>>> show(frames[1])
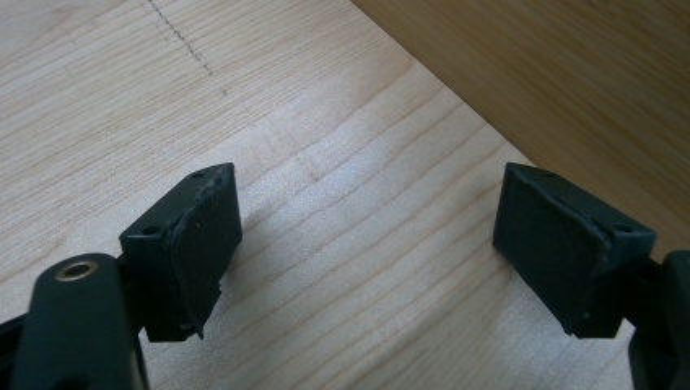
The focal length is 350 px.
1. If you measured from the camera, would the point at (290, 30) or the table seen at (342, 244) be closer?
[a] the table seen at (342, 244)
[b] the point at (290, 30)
[a] the table seen at (342, 244)
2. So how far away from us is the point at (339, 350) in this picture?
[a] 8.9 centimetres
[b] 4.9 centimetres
[a] 8.9 centimetres
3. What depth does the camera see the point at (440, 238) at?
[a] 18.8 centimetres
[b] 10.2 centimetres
[b] 10.2 centimetres
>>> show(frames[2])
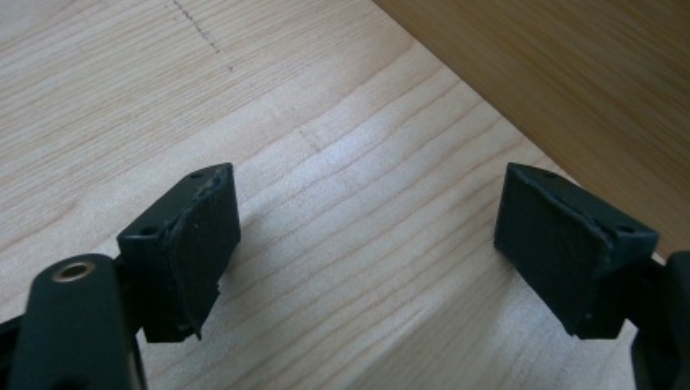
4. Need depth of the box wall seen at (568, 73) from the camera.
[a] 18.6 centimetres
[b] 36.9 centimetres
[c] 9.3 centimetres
[c] 9.3 centimetres
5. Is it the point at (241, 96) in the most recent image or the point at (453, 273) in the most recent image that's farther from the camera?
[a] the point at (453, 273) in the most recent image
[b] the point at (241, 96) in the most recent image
[b] the point at (241, 96) in the most recent image
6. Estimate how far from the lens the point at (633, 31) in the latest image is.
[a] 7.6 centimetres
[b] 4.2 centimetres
[a] 7.6 centimetres
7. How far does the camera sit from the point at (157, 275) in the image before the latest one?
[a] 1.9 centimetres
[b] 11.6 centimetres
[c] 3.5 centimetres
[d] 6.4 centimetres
[d] 6.4 centimetres
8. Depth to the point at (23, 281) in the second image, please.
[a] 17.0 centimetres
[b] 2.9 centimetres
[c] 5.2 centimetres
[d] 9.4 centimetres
[d] 9.4 centimetres
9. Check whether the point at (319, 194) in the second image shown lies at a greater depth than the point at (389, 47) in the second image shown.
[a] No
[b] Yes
[a] No
